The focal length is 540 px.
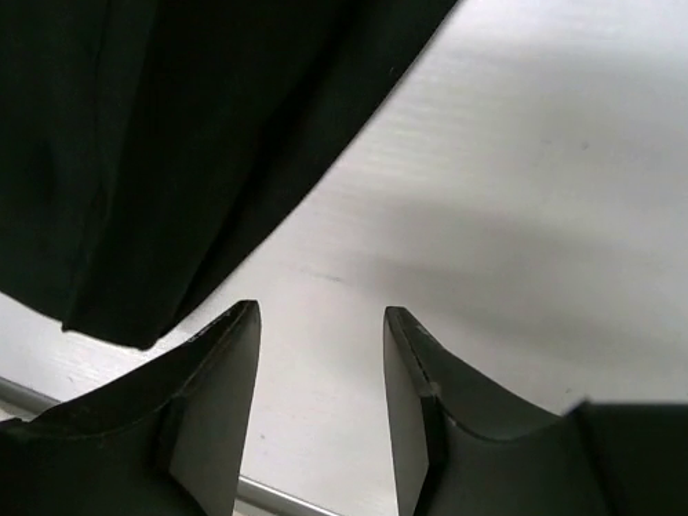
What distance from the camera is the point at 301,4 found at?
16.1 cm

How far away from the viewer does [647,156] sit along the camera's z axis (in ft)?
0.534

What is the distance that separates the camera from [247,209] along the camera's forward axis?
21.7cm

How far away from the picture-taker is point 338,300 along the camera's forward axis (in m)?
0.232

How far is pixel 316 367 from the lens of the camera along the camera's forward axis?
256 millimetres

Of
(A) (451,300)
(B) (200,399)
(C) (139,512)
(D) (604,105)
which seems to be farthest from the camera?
(A) (451,300)

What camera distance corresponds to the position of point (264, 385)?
0.275 meters

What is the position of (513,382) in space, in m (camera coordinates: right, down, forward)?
(0.069, 0.051, 0.220)

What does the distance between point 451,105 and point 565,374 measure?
0.113m

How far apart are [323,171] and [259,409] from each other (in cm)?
14.3

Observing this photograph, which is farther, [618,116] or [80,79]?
[80,79]

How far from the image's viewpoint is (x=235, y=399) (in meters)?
0.132

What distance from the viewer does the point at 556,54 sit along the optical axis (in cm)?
15.8

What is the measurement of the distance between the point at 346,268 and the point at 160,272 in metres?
0.078

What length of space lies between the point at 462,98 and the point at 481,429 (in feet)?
0.433

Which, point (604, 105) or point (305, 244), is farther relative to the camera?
point (305, 244)

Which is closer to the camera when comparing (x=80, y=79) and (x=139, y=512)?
(x=139, y=512)

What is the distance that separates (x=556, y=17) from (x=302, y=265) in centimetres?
13.1

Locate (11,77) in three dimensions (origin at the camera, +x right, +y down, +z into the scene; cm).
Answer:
(-14.3, -7.7, 22.9)

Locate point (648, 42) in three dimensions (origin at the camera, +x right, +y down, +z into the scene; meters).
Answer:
(0.085, -0.060, 0.149)

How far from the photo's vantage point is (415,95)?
0.179 meters

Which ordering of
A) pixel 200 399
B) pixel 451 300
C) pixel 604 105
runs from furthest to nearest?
1. pixel 451 300
2. pixel 604 105
3. pixel 200 399

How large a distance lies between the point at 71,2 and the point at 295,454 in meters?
0.236
